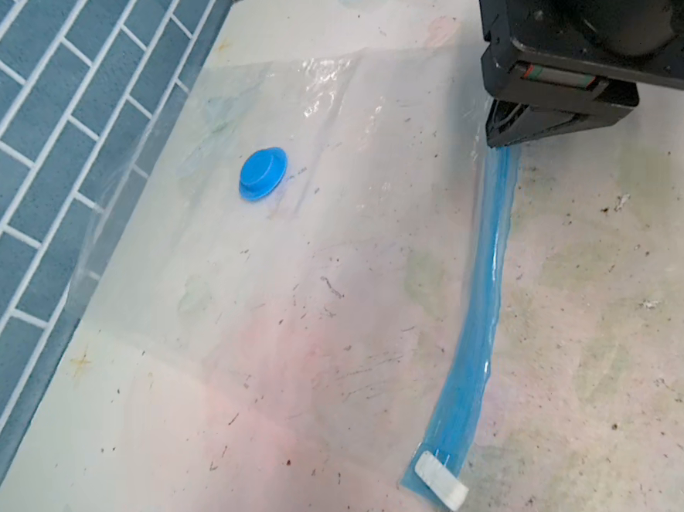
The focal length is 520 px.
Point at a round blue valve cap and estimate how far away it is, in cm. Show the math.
Pixel: (262, 173)
Edges: (245, 198), (277, 147)
Size in pixels = sqrt((277 - 245)^2 + (198 - 147)^2) = 60 px
Actual size: about 5.0 cm
Depth = focal length * actual size / size in pixels = 520 * 5.0 / 60 = 43.3 cm
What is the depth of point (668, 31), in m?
0.186
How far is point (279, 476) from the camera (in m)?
0.312
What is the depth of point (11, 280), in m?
0.481
